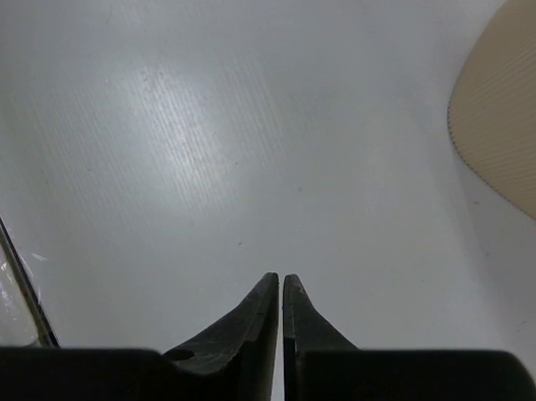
Are the gripper fingertips closer than 50 cm to the beige bin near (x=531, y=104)?
Yes
